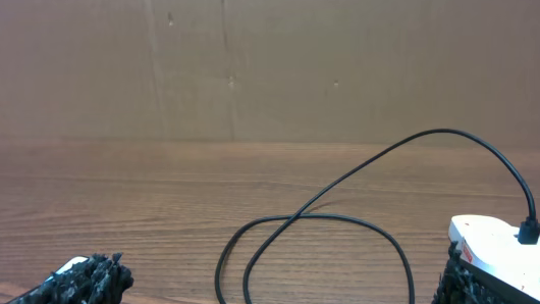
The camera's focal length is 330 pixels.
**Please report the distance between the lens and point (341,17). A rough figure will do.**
about 54 centimeters

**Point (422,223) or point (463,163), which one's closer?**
point (422,223)

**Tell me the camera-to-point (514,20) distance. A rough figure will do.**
about 50 centimeters

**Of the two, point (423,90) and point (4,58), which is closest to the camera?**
point (423,90)

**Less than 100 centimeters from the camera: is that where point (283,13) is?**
yes

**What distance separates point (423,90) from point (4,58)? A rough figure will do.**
about 80 centimeters

